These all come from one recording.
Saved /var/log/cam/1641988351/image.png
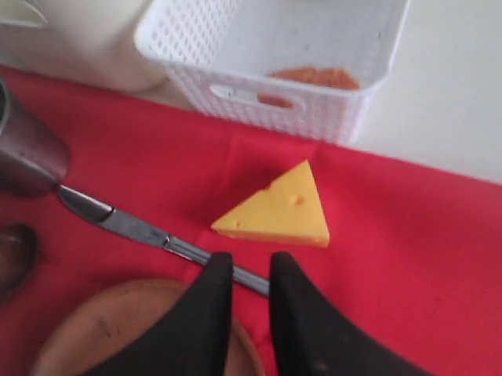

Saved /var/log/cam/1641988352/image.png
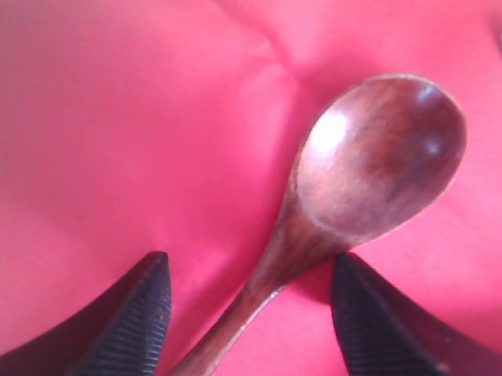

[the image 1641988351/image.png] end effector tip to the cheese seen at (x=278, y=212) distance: 4.3 inches
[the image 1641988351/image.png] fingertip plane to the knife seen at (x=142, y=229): 5.5 inches
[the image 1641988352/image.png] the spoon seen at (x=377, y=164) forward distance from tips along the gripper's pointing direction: 0.3 inches
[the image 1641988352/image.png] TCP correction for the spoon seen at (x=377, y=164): right by 1.4 inches, up by 1.4 inches
